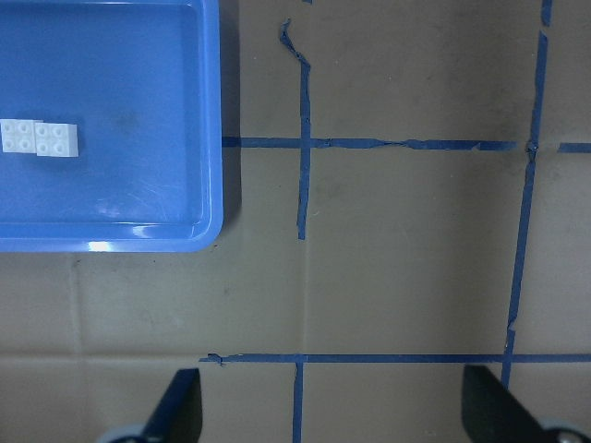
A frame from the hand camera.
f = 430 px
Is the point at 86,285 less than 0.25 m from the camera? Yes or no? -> no
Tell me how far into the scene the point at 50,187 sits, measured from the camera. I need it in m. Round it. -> 0.44 m, roughly.
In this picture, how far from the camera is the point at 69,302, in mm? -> Somewhere near 464 mm.
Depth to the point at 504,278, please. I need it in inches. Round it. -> Depth: 19 in.
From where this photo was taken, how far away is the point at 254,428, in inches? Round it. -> Approximately 20 in.
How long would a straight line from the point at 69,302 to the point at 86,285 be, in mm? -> I get 27 mm.
